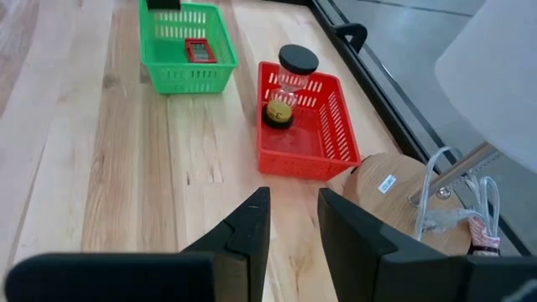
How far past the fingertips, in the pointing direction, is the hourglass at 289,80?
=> Approximately 23.4 cm.
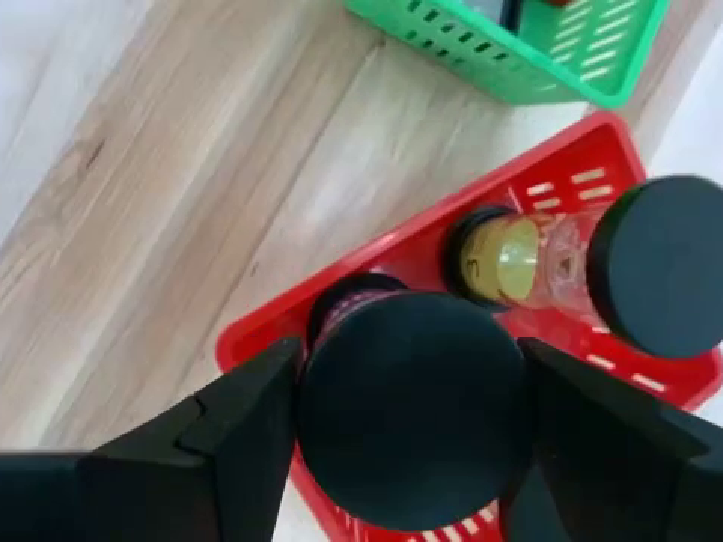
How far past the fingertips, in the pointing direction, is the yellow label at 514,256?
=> Approximately 5.9 cm.
